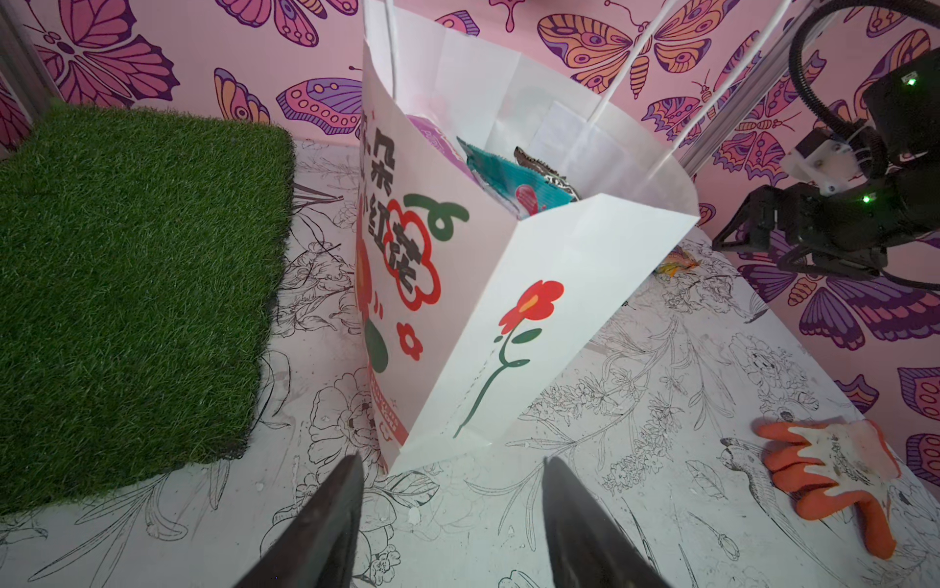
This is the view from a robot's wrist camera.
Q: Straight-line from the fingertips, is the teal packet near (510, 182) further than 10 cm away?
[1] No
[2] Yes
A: 2
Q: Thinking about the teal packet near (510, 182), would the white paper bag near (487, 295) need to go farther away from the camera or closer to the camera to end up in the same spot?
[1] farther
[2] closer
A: 1
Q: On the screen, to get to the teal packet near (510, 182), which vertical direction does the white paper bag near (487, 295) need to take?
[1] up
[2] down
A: 1
